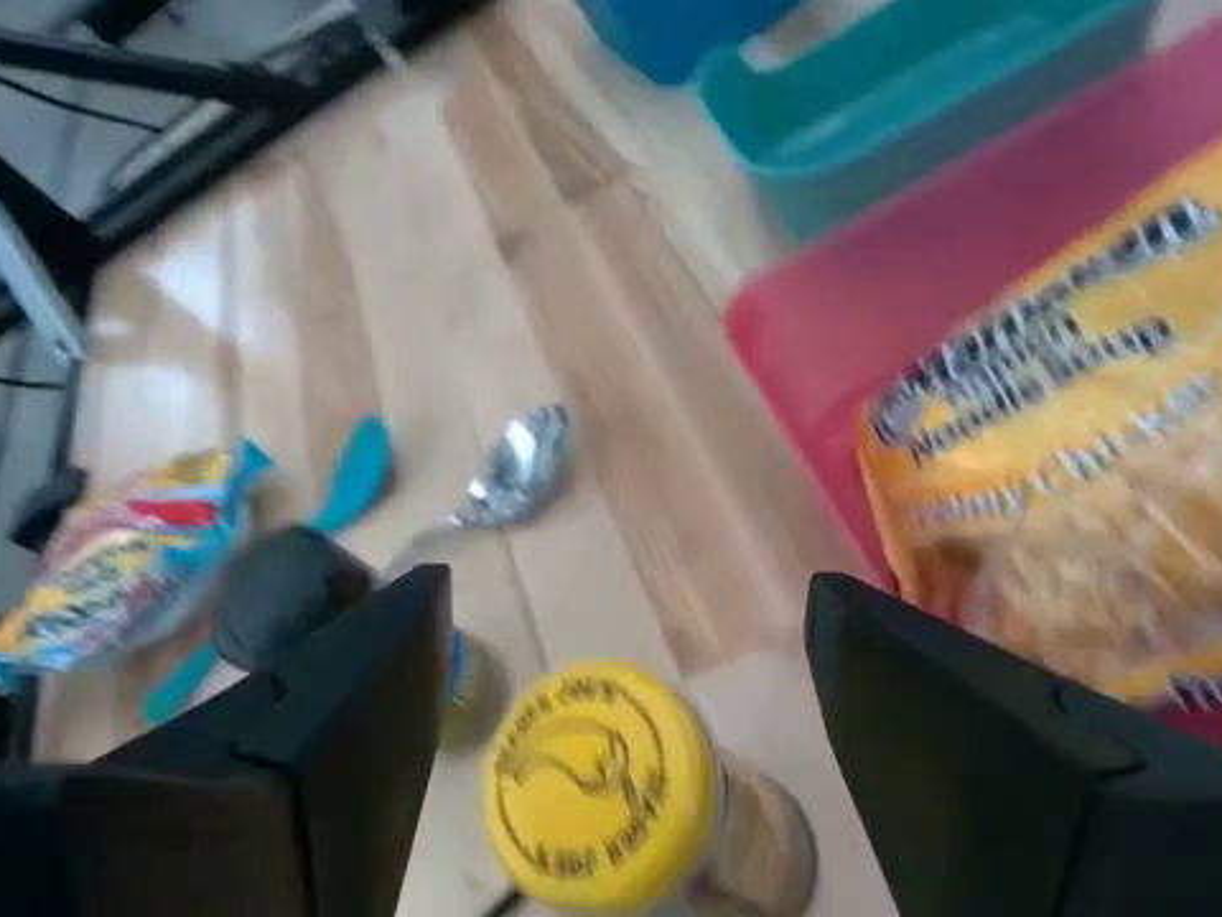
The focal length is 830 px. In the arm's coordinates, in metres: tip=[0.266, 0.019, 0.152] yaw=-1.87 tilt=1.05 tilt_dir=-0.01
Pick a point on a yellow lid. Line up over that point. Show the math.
Yellow lid: at (602, 775)
Where the gripper would land: (860, 842)
Error right in the picture: about -0.031 m
Error up in the picture: about -0.005 m (measured in the arm's xy plane; from this camera angle, the point appears above the landing spot)
Picture right, in the arm's axes = (cos(yaw), sin(yaw)) = (cos(-1.87), sin(-1.87)) = (-0.295, -0.956)
Picture up, in the arm's axes = (-sin(yaw), cos(yaw)) = (0.956, -0.295)
Move = error right * picture right + error up * picture up = -0.031 * (-0.295, -0.956) + (-0.005) * (0.956, -0.295) = (0.004, 0.031) m
Goal = tip + move = (0.266, 0.019) + (0.004, 0.031) = (0.270, 0.050) m
Distance to move = sqrt(0.004^2 + 0.031^2) = 0.031 m
Lined up already (within 0.02 m)? 0.031 >= 0.02, so no
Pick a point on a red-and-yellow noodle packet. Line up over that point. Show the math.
Red-and-yellow noodle packet: at (1118, 444)
Where the gripper would land: (860, 842)
Error right in the picture: about 0.082 m
Error up in the picture: about 0.063 m
Picture right, in the arm's axes = (cos(yaw), sin(yaw)) = (cos(-1.87), sin(-1.87)) = (-0.295, -0.956)
Picture up, in the arm's axes = (-sin(yaw), cos(yaw)) = (0.956, -0.295)
Move = error right * picture right + error up * picture up = 0.082 * (-0.295, -0.956) + 0.063 * (0.956, -0.295) = (0.036, -0.097) m
Goal = tip + move = (0.266, 0.019) + (0.036, -0.097) = (0.302, -0.078) m
Distance to move = sqrt(0.036^2 + (-0.097)^2) = 0.103 m
Lined up already (within 0.02 m)? 0.103 >= 0.02, so no
